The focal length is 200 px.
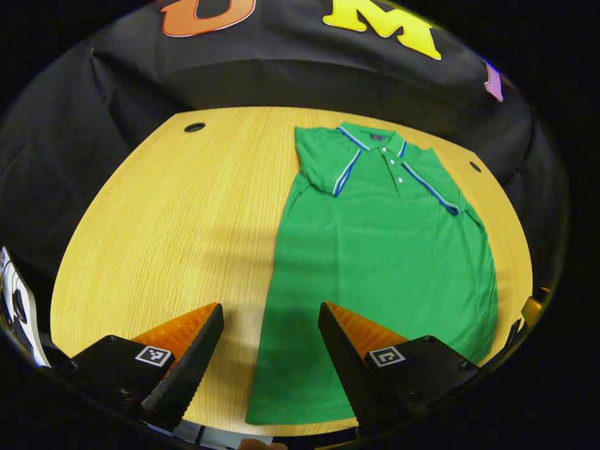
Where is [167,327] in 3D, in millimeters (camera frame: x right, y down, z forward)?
(-77, 70, 85)

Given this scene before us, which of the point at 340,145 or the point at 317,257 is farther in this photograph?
the point at 340,145

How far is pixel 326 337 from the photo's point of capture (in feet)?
0.39

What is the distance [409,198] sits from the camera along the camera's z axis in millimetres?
275

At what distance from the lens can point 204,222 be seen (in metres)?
0.22

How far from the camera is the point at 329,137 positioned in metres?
0.37

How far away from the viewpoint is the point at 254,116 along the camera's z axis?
42.8 cm

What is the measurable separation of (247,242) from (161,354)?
0.17 m

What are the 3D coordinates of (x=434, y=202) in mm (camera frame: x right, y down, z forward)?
(225, -44, 276)

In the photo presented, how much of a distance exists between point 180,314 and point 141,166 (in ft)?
1.09

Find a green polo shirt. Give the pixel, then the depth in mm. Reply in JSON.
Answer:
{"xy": [384, 263], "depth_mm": 208}

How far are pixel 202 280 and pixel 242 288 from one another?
0.04 meters

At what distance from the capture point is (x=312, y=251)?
0.691 ft

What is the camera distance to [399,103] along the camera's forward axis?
16.54 inches

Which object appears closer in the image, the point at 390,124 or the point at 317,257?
the point at 317,257

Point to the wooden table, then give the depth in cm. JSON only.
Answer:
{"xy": [172, 218], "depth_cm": 22.0}

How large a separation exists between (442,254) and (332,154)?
25.2 centimetres

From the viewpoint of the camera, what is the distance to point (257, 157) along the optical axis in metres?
0.31

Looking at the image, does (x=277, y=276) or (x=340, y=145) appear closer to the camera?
(x=277, y=276)
